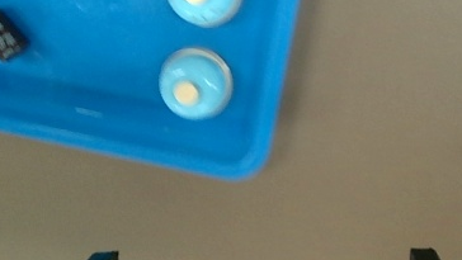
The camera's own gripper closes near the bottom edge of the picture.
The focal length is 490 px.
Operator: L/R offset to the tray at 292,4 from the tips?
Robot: Probably 0.9 centimeters to the right.
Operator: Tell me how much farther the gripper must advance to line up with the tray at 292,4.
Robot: Around 26.3 centimeters forward.
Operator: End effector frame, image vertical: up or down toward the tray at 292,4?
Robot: Move up in the image.
